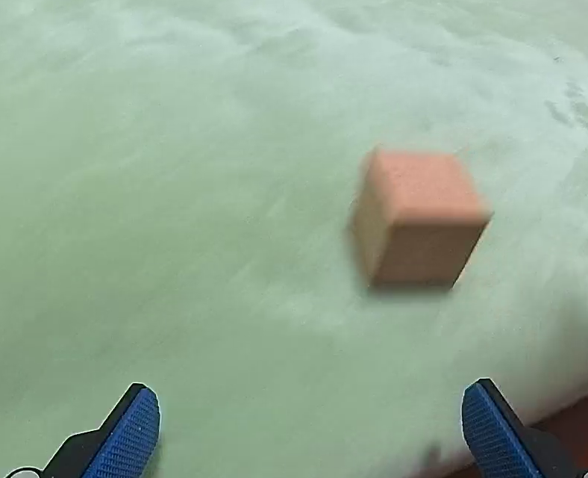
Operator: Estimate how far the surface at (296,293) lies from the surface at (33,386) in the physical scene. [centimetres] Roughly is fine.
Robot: Roughly 9 centimetres in a straight line.
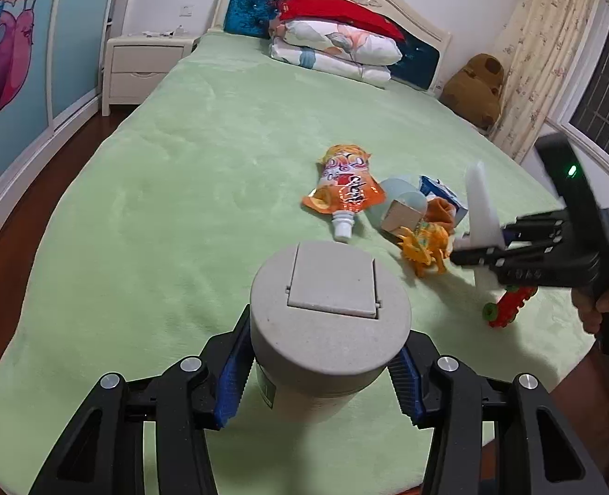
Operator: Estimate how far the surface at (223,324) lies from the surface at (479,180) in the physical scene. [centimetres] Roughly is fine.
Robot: Roughly 24 centimetres in a straight line.
